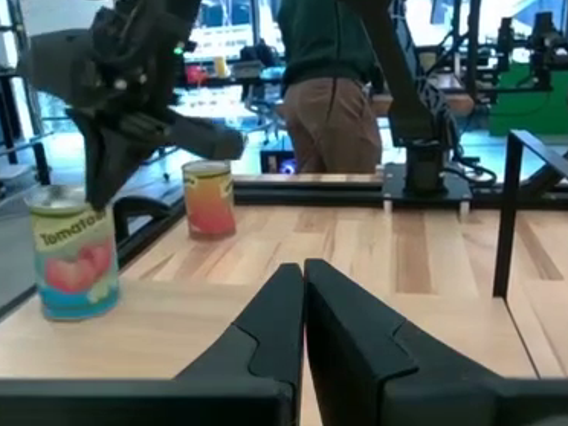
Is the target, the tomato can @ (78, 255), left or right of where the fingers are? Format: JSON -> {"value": "left"}
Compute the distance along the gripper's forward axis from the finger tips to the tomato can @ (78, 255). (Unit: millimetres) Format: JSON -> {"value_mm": 253}
